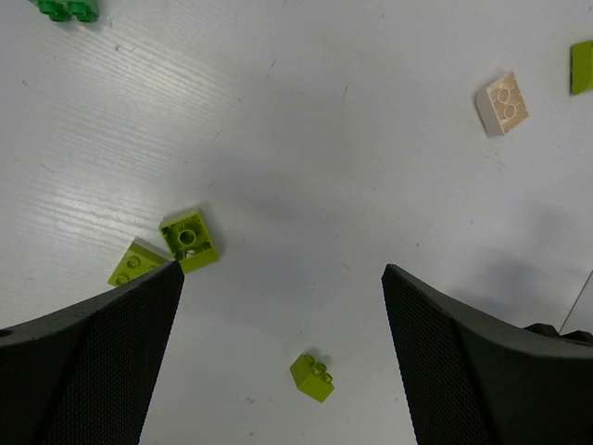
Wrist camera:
**Question:** Which way would a fan aimed from the yellow-green lego at (311, 377) at the three-stud green brick at (56, 14) push the air, left or right as seen by the camera?
**Answer:** left

**Question:** In a depth visualization where nearer surfaces are drawn brighter, which would appear darker, the three-stud green brick at (56, 14) or the yellow-green lego at (311, 377)?
**Answer:** the yellow-green lego

**Question:** In the camera's view, shifting the gripper which way, right or left, would widen the sideways gap to the three-stud green brick at (56, 14)?
**Answer:** right

**Question:** Assuming the three-stud green brick at (56, 14) and the yellow-green lego at (311, 377) were identical in real size, which would cover fewer pixels, the three-stud green brick at (56, 14) or the yellow-green lego at (311, 377)?
**Answer:** the yellow-green lego

